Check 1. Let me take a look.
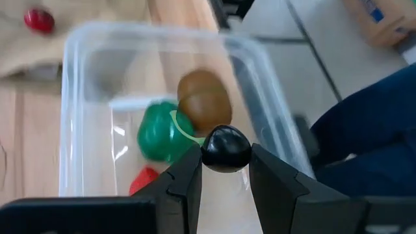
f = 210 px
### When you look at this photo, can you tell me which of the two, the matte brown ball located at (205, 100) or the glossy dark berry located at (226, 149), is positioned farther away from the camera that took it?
matte brown ball

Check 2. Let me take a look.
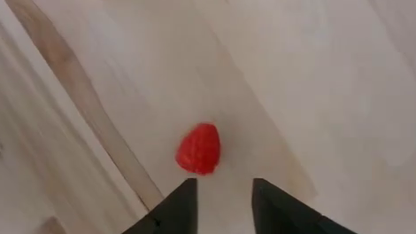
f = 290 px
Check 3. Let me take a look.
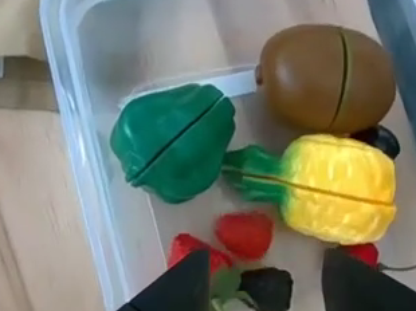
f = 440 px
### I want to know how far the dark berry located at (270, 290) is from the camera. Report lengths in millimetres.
200

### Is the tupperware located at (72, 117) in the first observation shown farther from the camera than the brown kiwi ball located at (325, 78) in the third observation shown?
No.

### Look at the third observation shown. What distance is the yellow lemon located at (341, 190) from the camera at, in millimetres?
185

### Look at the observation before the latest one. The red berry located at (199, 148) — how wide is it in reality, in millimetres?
22

